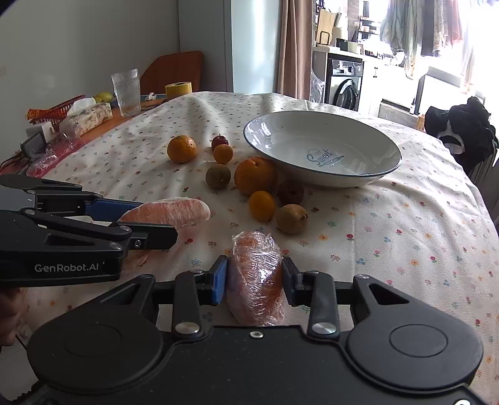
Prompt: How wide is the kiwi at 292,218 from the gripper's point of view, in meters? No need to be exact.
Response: I'd say 0.03 meters.

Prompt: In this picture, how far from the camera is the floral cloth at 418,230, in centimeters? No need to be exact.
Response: Roughly 20 centimeters.

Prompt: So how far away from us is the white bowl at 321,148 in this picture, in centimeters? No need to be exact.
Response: Roughly 32 centimeters from the viewpoint.

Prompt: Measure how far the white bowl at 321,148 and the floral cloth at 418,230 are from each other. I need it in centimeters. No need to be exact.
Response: Close to 18 centimeters.

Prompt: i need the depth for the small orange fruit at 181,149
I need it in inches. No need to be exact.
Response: 11 inches from the camera.

